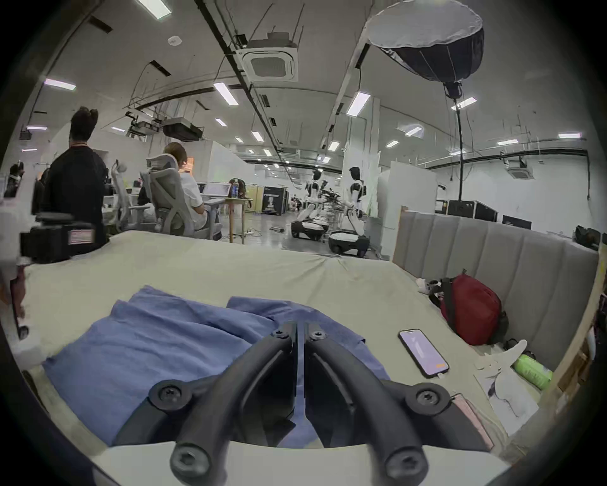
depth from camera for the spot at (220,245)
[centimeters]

97.6 centimeters

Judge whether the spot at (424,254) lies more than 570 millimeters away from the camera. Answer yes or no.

Yes

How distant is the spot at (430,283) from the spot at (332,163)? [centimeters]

726.2 centimeters

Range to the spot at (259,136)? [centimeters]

655.7 centimeters

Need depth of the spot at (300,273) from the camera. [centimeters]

75.1 centimeters

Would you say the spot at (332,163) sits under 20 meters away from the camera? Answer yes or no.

Yes

